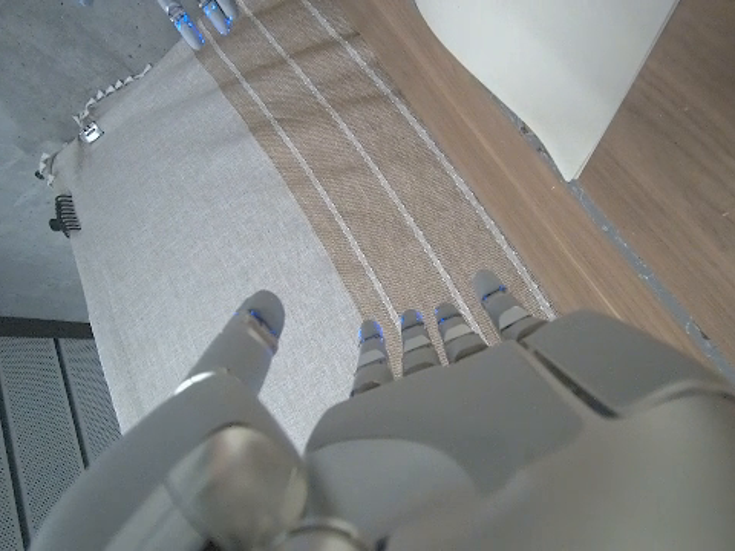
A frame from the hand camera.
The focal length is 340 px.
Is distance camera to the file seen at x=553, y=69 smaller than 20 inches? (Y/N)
Y
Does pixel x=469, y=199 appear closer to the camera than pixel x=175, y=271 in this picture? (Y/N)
Y
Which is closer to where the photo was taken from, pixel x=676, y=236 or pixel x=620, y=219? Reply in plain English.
In the comparison between pixel x=676, y=236 and pixel x=620, y=219, the closer to the camera is pixel x=676, y=236.
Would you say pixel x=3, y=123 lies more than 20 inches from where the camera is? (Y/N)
Y
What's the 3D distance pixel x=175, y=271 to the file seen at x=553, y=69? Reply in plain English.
distance from pixel x=175, y=271 to the file seen at x=553, y=69 is roughly 30.9 inches
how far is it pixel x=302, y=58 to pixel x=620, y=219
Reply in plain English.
A straight line from pixel x=302, y=58 to pixel x=620, y=219 would be 29.4 inches long.
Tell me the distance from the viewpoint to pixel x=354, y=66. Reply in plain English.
The range from the camera to pixel x=354, y=66 is 28.4 inches.
